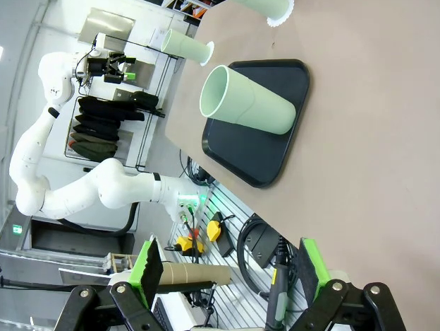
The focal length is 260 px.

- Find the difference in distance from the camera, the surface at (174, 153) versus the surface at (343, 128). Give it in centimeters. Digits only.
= 242.9
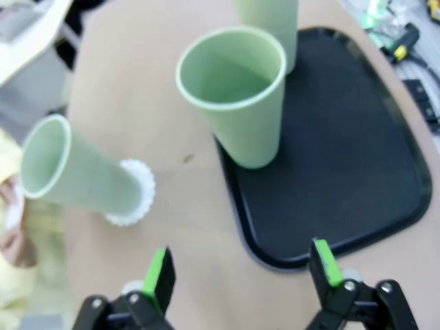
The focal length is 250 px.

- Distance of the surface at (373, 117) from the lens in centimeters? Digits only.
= 30.7
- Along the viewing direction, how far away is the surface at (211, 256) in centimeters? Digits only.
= 30.3
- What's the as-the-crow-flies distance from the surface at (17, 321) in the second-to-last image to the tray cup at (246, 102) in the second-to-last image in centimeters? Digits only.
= 364.7
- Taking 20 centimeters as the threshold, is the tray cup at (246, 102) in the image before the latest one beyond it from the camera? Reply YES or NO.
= YES
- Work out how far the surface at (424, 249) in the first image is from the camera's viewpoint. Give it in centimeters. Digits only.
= 22.2
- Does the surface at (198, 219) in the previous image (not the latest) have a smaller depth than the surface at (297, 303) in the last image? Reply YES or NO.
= NO
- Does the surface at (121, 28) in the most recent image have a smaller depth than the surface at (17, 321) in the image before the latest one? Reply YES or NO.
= YES
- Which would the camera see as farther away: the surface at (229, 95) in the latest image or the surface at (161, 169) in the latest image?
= surface at (161, 169) in the latest image
